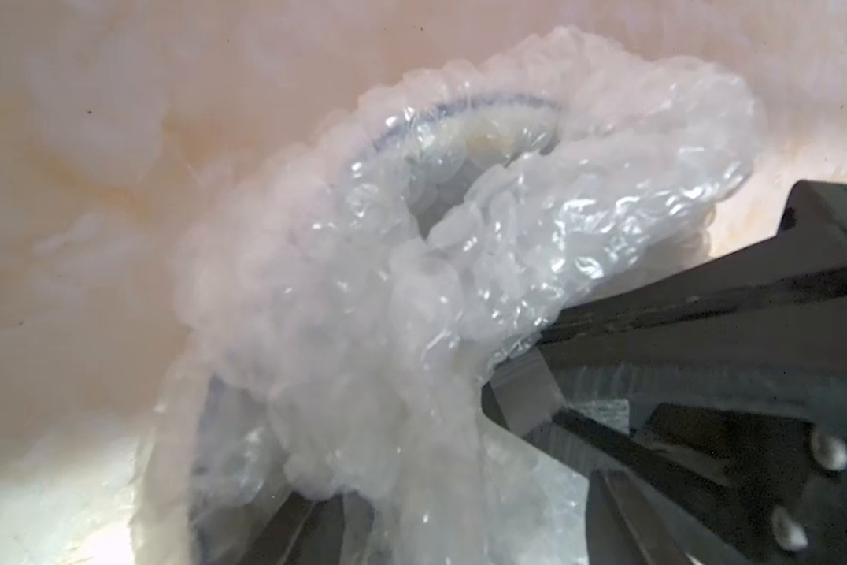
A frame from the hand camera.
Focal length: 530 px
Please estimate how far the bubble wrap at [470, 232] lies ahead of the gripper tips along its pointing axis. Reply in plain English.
Projected onto the approach axis, the distance from the fingertips to the bubble wrap at [470, 232] comes to 1.1in.
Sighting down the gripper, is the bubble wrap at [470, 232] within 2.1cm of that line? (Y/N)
N
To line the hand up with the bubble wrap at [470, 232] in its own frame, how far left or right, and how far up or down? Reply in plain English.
In the gripper's frame, pointing the fingers straight at the bubble wrap at [470, 232] calls for a shift of 0.1in right and 1.5in up.
